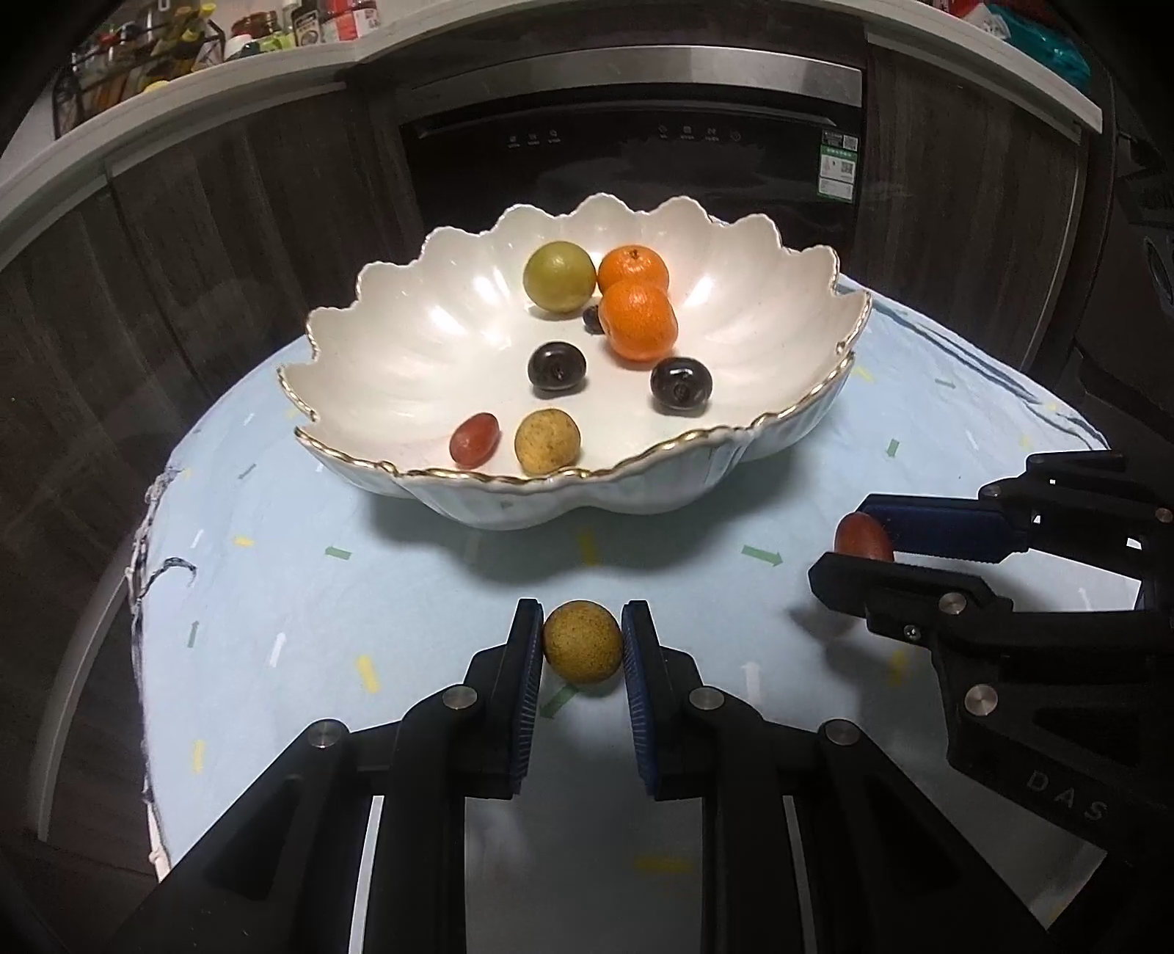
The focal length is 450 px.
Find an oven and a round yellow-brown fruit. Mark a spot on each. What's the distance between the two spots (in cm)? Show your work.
Oven: pixel (630, 147), depth ~ 40.8 cm
Round yellow-brown fruit: pixel (582, 643), depth ~ 11.0 cm
Offset across the image ~ 45.7 cm
Depth offset = 40.8 - 11.0 = 29.8 cm
Distance = sqrt(offset across the image**2 + depth offset**2) = sqrt(45.7**2 + 29.8**2) = 54.6 cm
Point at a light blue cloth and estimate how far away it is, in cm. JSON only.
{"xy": [308, 587], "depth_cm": 17.1}
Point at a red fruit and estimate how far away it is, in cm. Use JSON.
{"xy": [863, 535], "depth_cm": 11.6}
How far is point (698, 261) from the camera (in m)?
0.269
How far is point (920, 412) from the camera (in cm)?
19.8
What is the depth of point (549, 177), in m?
0.466
